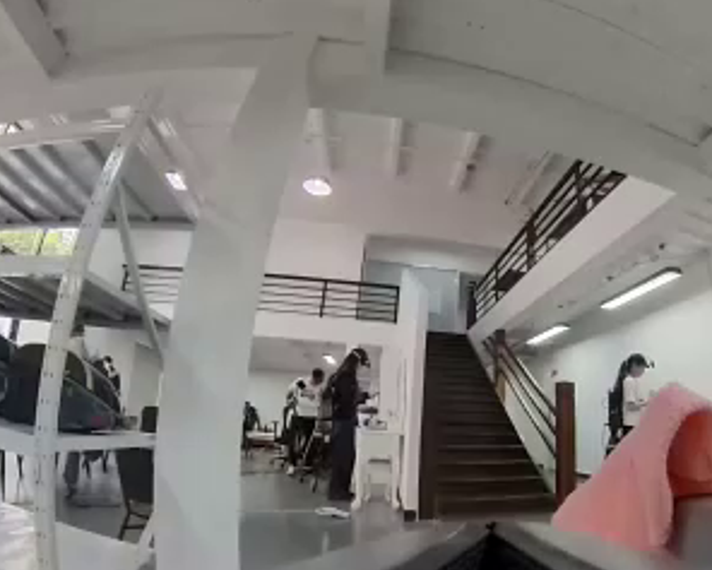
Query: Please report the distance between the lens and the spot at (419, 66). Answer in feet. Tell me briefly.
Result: About 5.7 feet from the camera.
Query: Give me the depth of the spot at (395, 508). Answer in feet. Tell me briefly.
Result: Close to 10.2 feet.
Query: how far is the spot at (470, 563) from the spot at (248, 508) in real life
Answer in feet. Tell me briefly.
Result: ~12.5 feet
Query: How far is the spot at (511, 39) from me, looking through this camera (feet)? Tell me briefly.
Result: Maybe 5.0 feet.
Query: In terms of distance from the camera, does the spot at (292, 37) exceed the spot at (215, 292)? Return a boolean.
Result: True
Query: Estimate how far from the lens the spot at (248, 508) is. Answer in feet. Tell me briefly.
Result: The depth is 10.4 feet.
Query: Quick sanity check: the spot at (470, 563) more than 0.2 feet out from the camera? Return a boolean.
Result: True
